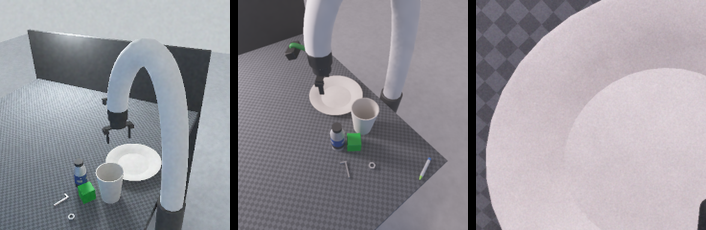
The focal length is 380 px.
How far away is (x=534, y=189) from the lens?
0.24 m

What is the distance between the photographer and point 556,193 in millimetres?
248

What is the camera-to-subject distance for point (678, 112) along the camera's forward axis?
9.32 inches

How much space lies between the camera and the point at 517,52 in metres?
0.23

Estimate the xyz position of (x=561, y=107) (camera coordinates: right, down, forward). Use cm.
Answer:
(-1.7, -0.5, 23.0)

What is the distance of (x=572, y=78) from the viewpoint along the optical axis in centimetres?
22.2

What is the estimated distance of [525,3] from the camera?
0.720ft

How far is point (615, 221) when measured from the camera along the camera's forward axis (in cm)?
25.9

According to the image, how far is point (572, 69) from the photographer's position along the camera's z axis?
219 millimetres

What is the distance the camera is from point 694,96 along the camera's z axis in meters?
0.23
